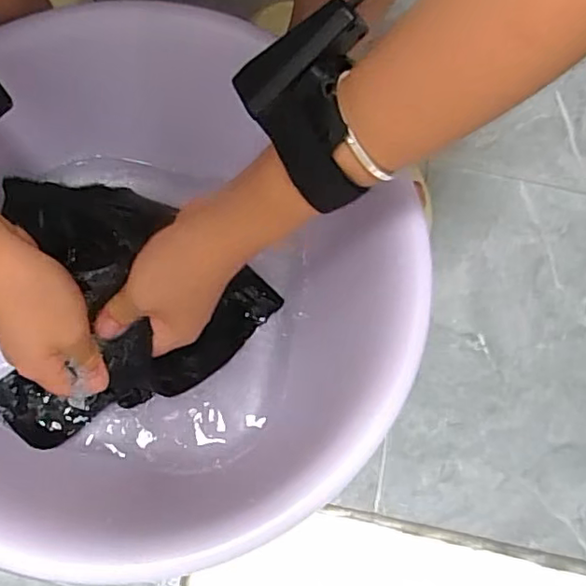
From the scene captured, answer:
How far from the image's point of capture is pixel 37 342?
0.30 metres

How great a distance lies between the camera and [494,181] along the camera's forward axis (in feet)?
1.75

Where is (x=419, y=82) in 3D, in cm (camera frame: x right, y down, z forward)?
(5.2, -8.8, 25.4)

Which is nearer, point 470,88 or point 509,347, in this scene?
point 470,88

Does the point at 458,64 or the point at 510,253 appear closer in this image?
the point at 458,64

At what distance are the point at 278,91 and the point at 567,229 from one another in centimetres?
33.8

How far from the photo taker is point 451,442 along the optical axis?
45.6 cm

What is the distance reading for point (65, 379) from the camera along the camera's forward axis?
1.080 ft

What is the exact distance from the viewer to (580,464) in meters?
0.46

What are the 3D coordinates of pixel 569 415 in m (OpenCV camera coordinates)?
(0.211, 0.096, 0.477)

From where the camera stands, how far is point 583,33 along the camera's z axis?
0.23 meters

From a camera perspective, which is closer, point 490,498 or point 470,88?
point 470,88

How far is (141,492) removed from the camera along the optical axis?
1.129 feet

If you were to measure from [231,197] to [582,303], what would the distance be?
347 millimetres

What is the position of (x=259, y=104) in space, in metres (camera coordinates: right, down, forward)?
(-0.018, -0.099, 0.304)

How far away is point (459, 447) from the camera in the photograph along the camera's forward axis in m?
0.46

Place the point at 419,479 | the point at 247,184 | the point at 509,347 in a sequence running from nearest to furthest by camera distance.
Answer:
1. the point at 247,184
2. the point at 419,479
3. the point at 509,347

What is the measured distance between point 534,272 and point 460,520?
213 millimetres

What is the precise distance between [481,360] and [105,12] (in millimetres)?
384

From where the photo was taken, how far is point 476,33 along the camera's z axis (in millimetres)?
237

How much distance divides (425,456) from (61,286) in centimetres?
29.7

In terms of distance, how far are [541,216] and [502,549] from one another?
276 mm

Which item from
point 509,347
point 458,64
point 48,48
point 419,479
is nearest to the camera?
point 458,64
